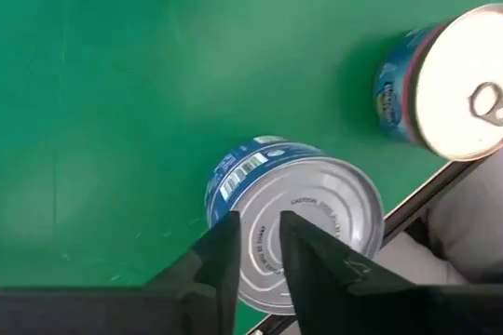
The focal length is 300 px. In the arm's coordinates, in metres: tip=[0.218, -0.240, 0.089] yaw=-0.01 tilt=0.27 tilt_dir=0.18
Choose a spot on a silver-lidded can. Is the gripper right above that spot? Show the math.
Silver-lidded can: pixel (451, 85)
Spot straight below the gripper: (241, 197)
Error right in the picture: about 0.121 m
Error up in the picture: about 0.047 m
Picture right, in the arm's axes = (cos(yaw), sin(yaw)) = (cos(-0.01), sin(-0.01)) = (1.000, -0.010)
Picture up, in the arm's axes = (-sin(yaw), cos(yaw)) = (0.010, 1.000)
Move = error right * picture right + error up * picture up = 0.121 * (1.000, -0.010) + 0.047 * (0.010, 1.000) = (0.121, 0.046) m
Goal = tip + move = (0.218, -0.240) + (0.121, 0.046) = (0.339, -0.194) m
Distance to move = sqrt(0.121^2 + 0.046^2) = 0.129 m
Lined up (within 0.02 m)? 0.129 >= 0.02, so no
